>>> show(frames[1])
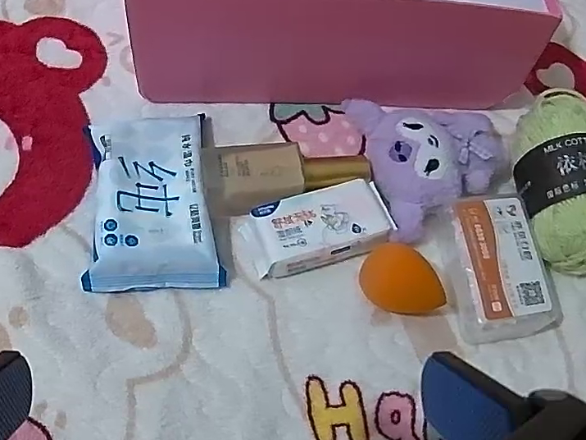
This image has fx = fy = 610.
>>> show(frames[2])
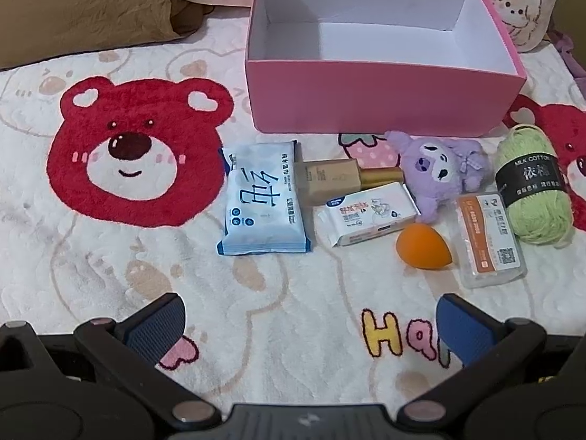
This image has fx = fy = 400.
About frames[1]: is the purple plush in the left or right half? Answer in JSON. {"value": "right"}
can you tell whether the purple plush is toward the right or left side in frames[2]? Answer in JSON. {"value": "right"}
